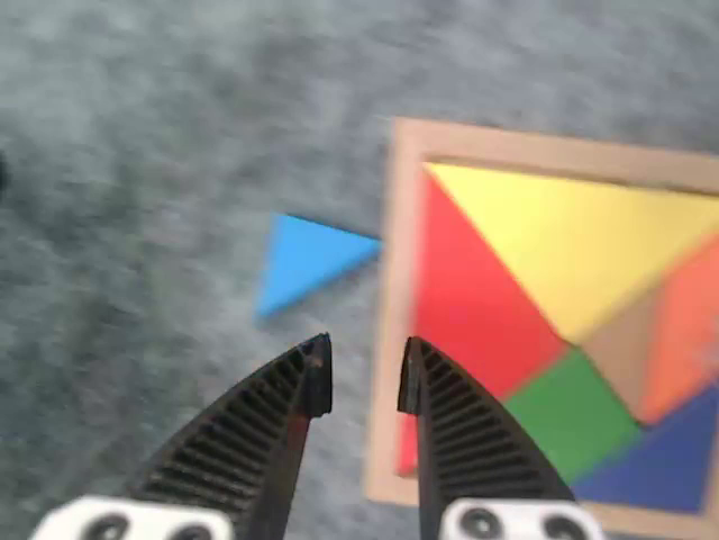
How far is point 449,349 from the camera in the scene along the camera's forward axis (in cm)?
17.3

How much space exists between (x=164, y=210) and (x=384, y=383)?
0.322ft

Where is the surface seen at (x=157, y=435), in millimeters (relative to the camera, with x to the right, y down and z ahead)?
(-71, 62, 186)

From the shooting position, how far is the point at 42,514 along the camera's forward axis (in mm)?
190

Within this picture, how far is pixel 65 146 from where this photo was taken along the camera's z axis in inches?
7.16

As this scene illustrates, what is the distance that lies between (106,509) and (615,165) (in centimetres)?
16.5

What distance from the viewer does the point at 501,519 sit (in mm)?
74

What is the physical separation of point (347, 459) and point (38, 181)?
148 mm

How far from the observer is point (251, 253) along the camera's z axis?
17.9cm

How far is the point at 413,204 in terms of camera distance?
171 mm

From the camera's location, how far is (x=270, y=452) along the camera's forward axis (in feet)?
0.293

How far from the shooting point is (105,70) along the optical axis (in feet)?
0.588

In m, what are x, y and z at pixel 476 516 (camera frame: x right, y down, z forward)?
(0.018, 0.037, 0.075)

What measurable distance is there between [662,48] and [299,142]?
0.398 ft

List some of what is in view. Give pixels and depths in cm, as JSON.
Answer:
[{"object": "red triangle", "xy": [467, 305], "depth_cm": 17.2}, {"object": "yellow triangle", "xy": [574, 236], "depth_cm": 16.4}, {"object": "carpet", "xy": [135, 135], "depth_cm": 18.0}, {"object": "blue triangle", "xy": [300, 262], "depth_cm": 17.7}, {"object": "tray", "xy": [397, 225], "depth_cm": 17.2}]
